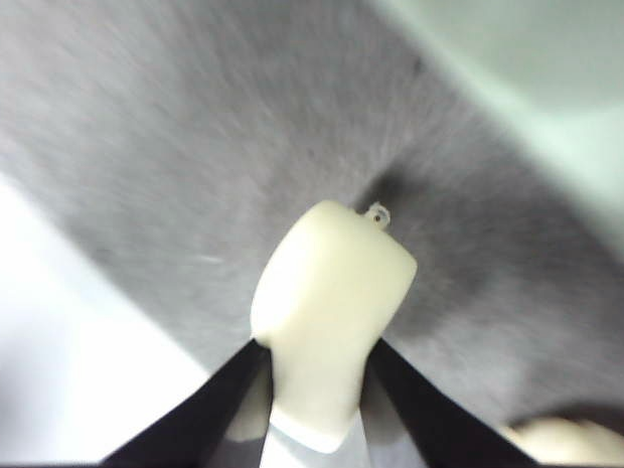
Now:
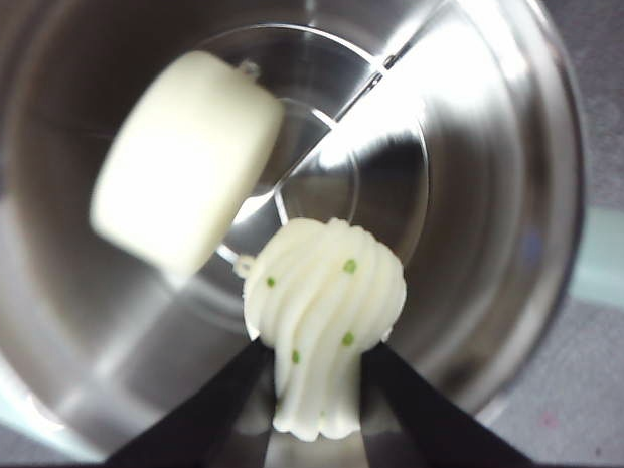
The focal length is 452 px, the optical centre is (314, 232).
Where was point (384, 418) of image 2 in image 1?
on the gripper
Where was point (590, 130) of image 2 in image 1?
out of view
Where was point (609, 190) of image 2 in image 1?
out of view
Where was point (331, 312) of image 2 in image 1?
out of view
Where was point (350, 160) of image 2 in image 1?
out of view
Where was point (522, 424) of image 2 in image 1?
out of view
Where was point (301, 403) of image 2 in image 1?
out of view
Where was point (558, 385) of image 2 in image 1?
out of view
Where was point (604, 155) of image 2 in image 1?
out of view
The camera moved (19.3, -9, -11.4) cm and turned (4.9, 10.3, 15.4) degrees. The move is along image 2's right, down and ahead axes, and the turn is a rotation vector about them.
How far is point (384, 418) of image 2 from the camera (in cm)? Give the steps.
Match in image 1: it moves with the camera, so can't triangulate
Estimated depth: about 8.7 cm
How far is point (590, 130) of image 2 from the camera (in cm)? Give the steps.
Match in image 1: out of view, so can't triangulate
Estimated depth: about 23.7 cm
